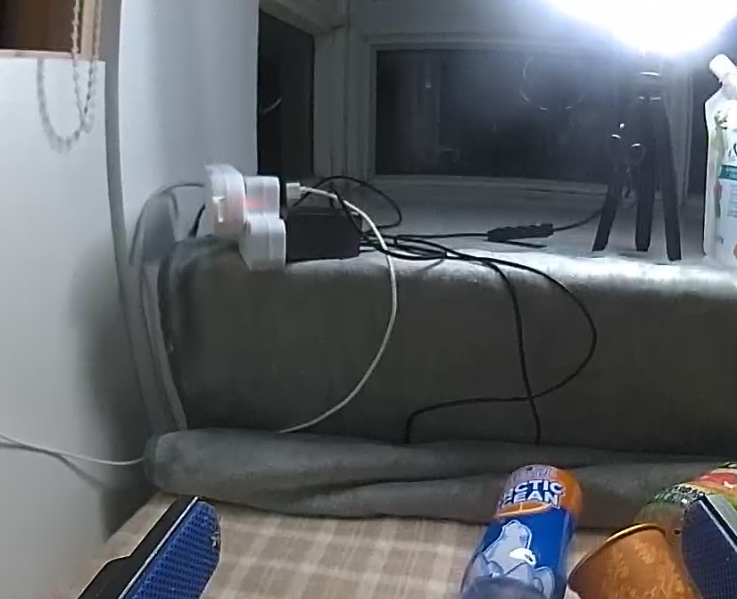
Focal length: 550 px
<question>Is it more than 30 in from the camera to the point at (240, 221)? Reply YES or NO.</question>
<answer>NO</answer>
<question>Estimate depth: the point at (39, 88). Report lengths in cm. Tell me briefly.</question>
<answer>From the lens, the point at (39, 88) is about 37.1 cm away.</answer>
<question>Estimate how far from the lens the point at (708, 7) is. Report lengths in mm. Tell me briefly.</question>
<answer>From where the picture was taken, the point at (708, 7) is about 389 mm away.</answer>
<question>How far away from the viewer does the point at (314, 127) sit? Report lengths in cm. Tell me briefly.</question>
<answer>The point at (314, 127) appears at a camera distance of 112.5 cm.</answer>
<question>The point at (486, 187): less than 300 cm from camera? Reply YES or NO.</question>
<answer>YES</answer>
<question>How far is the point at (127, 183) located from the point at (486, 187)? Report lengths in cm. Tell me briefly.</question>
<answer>The distance separating the point at (127, 183) and the point at (486, 187) is roughly 83.9 cm.</answer>
